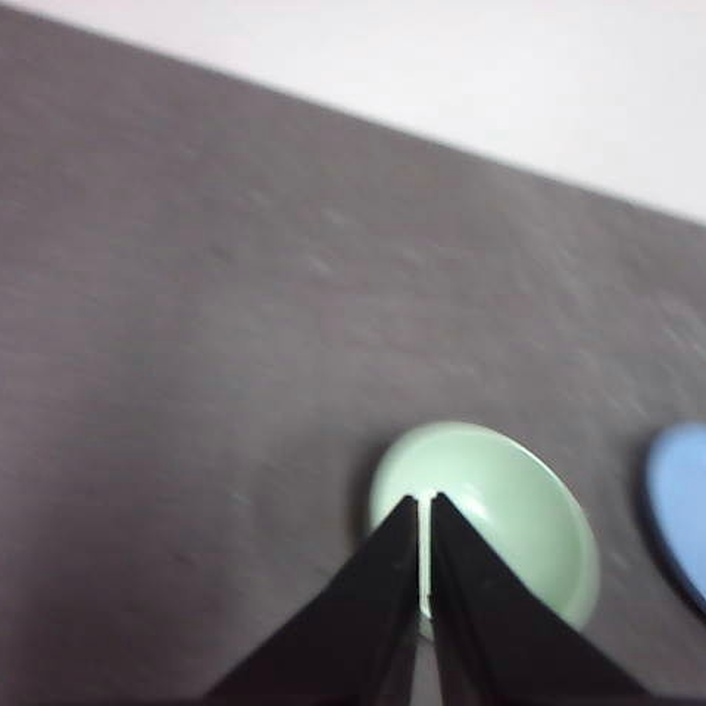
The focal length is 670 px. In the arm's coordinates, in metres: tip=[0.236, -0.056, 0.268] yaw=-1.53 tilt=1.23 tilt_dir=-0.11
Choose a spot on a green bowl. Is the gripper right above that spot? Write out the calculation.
Green bowl: at (511, 515)
Where the gripper would land: below the picture
Error right in the picture: about 0.147 m
Error up in the picture: about 0.178 m
Picture right, in the arm's axes = (cos(yaw), sin(yaw)) = (cos(-1.53), sin(-1.53)) = (0.041, -0.999)
Picture up, in the arm's axes = (-sin(yaw), cos(yaw)) = (0.999, 0.041)
Move = error right * picture right + error up * picture up = 0.147 * (0.041, -0.999) + 0.178 * (0.999, 0.041) = (0.184, -0.140) m
New position = tip + move = (0.236, -0.056) + (0.184, -0.140) = (0.420, -0.196) m
Length of the move = sqrt(0.184^2 + (-0.140)^2) = 0.231 m
Lined up (within 0.02 m)? 0.231 >= 0.02, so no
